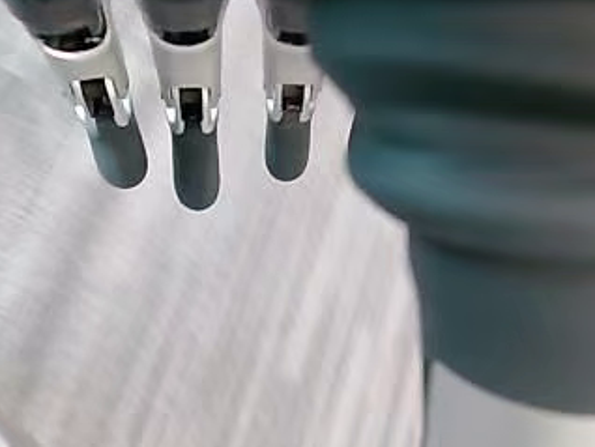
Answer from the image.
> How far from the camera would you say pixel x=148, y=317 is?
21.7 inches or so.
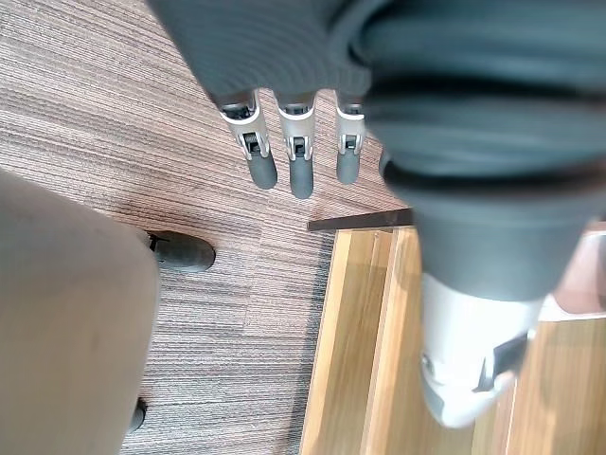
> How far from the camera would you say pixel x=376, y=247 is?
22.2 inches or so.
